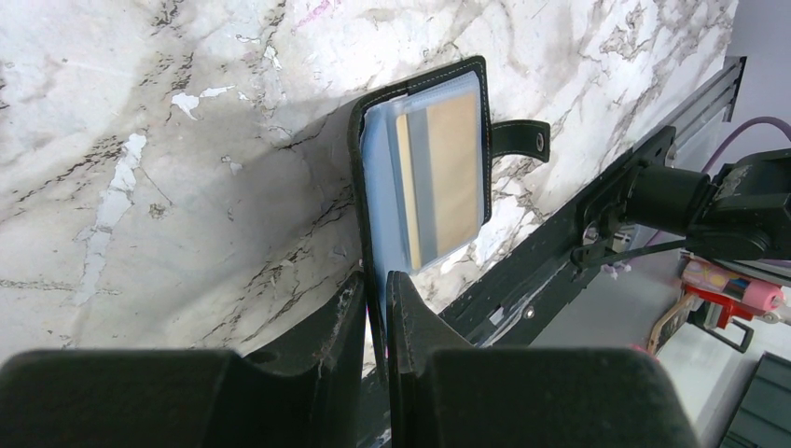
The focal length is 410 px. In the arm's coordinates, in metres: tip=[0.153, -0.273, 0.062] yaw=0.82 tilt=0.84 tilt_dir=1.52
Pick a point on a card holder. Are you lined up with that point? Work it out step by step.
Card holder: at (525, 133)
Where the gripper would land if lowered straight down: (310, 239)
Offset right in the picture ≈ 0.113 m
Offset up in the picture ≈ 0.042 m
Picture right, in the arm's axes = (cos(yaw), sin(yaw)) = (cos(0.82), sin(0.82)) = (0.682, 0.731)
Picture up, in the arm's axes = (-sin(yaw), cos(yaw)) = (-0.731, 0.682)
Move = offset right · picture right + offset up · picture up = 0.113 · (0.682, 0.731) + 0.042 · (-0.731, 0.682) = (0.046, 0.111) m
New position = tip + move = (0.153, -0.273) + (0.046, 0.111) = (0.199, -0.162) m
Distance to move = √(0.046² + 0.111²) = 0.120 m
Lined up (within 0.02 m)? 0.120 ≥ 0.02, so no
